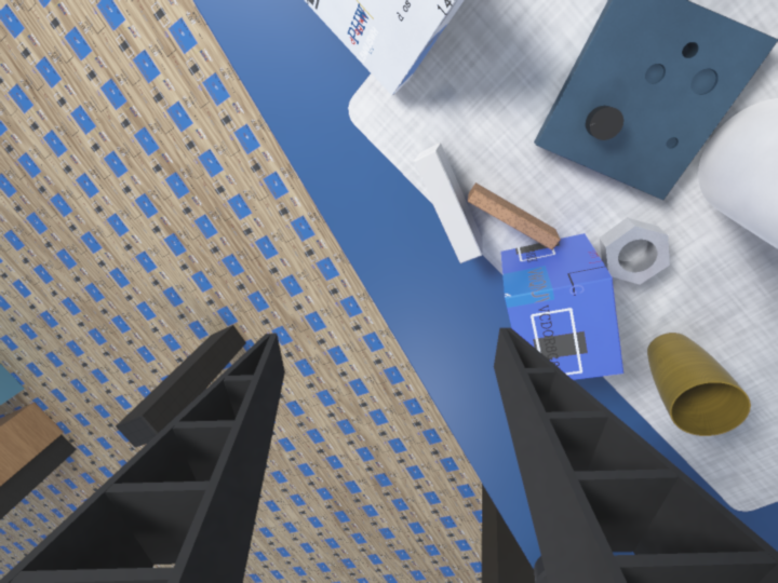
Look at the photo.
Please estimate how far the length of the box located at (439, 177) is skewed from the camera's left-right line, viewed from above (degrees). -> 63°
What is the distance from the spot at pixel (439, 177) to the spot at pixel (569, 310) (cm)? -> 11.8 centimeters
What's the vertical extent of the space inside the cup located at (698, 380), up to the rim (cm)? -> 6.8 centimeters
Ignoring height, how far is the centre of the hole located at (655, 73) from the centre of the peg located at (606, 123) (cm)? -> 3.6 centimeters
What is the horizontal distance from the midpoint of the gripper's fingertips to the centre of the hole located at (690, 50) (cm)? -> 15.9 centimeters
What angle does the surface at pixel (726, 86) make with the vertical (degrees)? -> 90°
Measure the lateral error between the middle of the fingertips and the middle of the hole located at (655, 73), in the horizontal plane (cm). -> 14.0 centimeters
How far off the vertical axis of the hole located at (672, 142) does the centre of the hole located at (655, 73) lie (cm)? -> 4.3 centimeters
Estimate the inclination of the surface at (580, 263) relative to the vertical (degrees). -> 0°
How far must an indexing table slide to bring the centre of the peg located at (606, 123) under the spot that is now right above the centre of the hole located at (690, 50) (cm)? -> 5.6 centimeters
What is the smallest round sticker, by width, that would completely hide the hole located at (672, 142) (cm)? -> 0.7 centimeters
